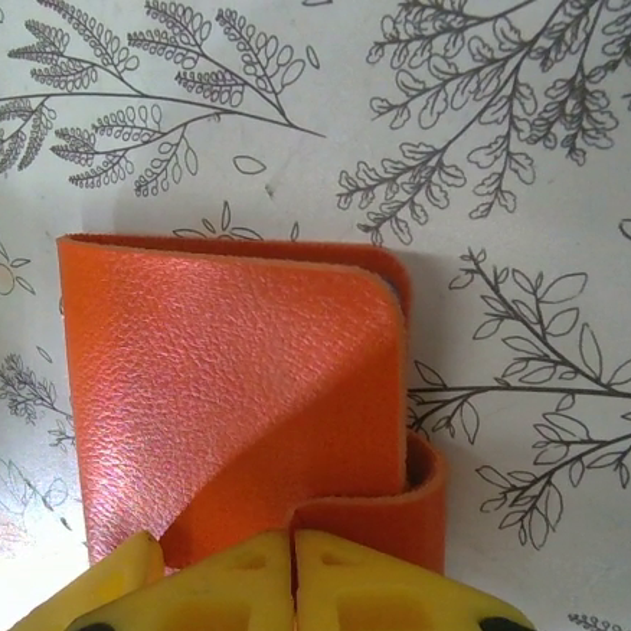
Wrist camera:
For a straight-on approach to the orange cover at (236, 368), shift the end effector 0.4 in left and 1.2 in up.
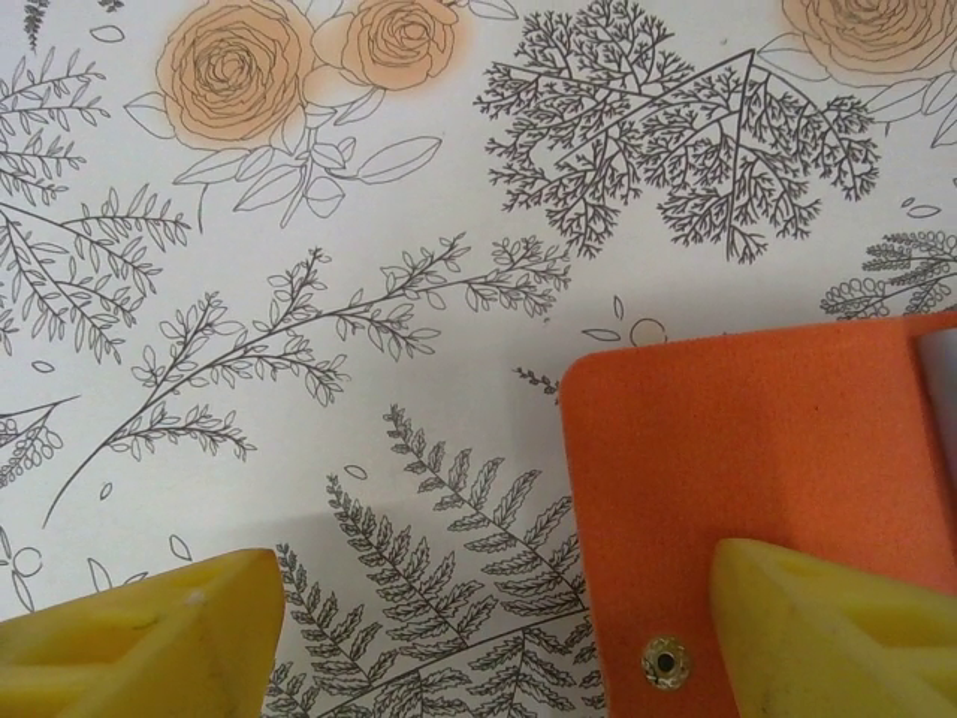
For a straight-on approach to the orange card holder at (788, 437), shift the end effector 2.0 in right and 0.6 in up.
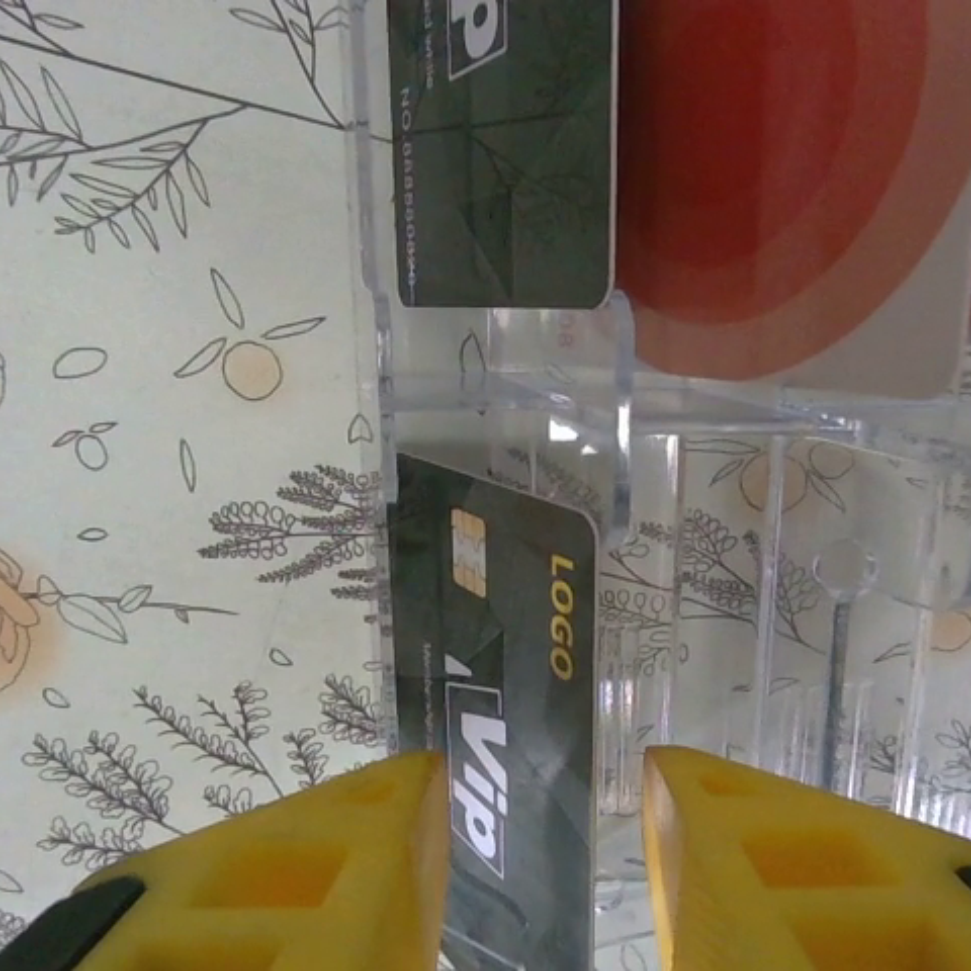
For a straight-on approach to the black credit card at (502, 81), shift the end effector 0.2 in left and 3.0 in up.
